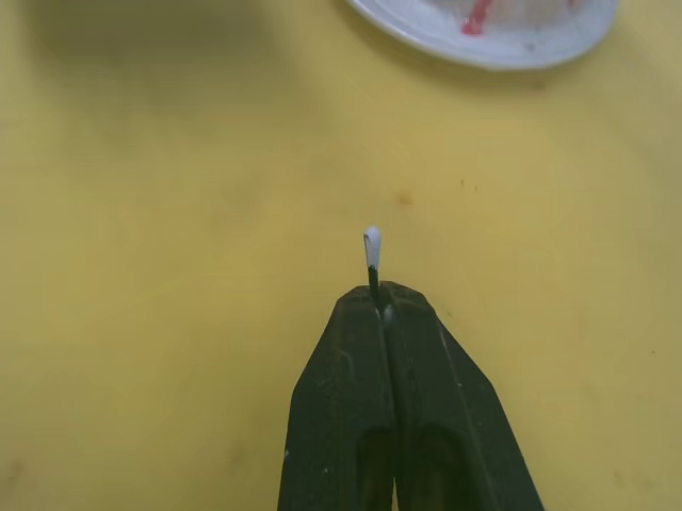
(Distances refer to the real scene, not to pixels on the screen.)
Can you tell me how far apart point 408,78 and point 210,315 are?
4.33 inches

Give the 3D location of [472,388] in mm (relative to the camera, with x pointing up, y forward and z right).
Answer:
(-21, 67, 21)

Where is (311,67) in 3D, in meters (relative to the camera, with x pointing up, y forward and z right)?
(0.067, 0.148, -0.010)

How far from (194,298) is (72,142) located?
0.203ft

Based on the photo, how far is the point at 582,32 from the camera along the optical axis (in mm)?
155

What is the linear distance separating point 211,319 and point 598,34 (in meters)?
0.173

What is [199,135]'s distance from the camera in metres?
0.130

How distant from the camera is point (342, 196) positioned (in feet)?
0.425

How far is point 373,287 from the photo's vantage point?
9.4cm

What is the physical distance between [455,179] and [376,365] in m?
0.090

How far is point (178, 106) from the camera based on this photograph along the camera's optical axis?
133mm

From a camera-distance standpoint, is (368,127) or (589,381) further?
(368,127)

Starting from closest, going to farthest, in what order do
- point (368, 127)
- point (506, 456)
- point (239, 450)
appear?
point (506, 456), point (239, 450), point (368, 127)

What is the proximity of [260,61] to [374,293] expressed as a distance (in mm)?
101

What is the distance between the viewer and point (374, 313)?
79 millimetres

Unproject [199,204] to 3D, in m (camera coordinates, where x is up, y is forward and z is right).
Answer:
(0.015, 0.122, -0.040)

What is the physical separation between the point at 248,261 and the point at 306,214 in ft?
0.073

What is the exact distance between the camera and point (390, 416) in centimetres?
6.1

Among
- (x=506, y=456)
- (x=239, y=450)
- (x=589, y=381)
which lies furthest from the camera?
(x=589, y=381)

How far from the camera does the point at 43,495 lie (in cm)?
9.2

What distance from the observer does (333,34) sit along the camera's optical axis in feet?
0.511

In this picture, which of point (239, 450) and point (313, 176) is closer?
point (239, 450)

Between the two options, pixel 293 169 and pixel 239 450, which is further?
pixel 293 169
